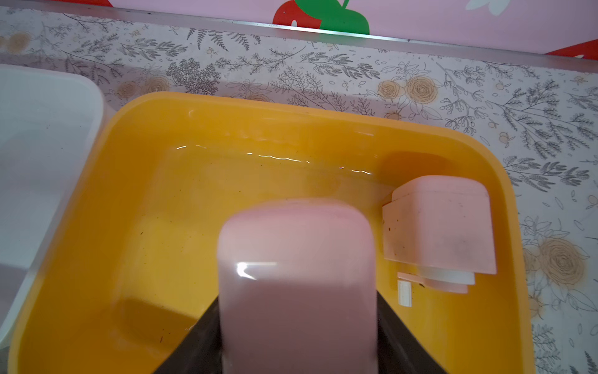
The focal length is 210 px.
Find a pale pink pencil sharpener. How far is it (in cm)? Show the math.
Location: (266, 273)
Edge pixels: (218, 288), (375, 286)
Span in the image = √((375 − 218)² + (288 − 286)²) = 157 px
Real span ≈ 5.4 cm
Depth = focal length × real span ÷ span in the image = 210 × 5.4 ÷ 157 = 7.2 cm
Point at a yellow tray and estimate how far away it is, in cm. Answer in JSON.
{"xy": [190, 157], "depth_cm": 25.8}
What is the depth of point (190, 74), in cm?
29.6
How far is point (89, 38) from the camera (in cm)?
32.4
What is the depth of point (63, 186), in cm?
26.0
